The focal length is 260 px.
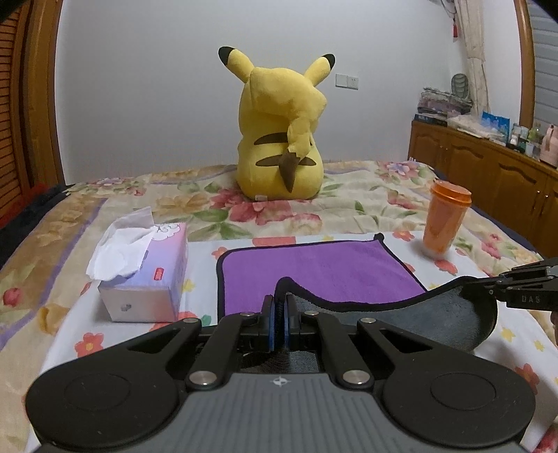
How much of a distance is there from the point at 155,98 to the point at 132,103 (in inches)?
5.91

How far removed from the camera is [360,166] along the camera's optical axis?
960 millimetres

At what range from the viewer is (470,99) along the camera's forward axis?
51.93 inches

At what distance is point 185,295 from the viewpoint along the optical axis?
319 millimetres

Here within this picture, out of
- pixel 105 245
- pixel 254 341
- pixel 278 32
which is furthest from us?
pixel 278 32

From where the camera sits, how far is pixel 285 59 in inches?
51.93

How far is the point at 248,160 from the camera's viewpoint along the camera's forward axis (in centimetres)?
63.5

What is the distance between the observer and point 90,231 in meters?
0.458

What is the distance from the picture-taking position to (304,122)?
1.841 ft

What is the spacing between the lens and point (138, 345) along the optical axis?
2.83 inches

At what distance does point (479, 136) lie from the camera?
1.114 meters

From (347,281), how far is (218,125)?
1.407m

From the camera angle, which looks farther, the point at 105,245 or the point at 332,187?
the point at 332,187

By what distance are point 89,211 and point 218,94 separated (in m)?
1.151

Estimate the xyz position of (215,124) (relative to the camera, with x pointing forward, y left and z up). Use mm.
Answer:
(1431, 408, 710)

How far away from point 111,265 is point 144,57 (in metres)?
1.548

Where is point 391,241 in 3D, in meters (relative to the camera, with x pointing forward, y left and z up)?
(0.479, -0.215, 0.000)

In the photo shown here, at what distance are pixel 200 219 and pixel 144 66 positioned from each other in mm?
1313

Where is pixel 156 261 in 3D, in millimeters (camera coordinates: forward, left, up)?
(279, 148, -23)

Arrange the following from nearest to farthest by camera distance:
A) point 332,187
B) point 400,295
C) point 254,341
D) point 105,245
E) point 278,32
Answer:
point 254,341 → point 105,245 → point 400,295 → point 332,187 → point 278,32

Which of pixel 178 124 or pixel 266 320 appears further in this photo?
pixel 178 124

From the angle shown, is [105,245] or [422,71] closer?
[105,245]

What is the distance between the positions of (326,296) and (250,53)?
154.0 cm
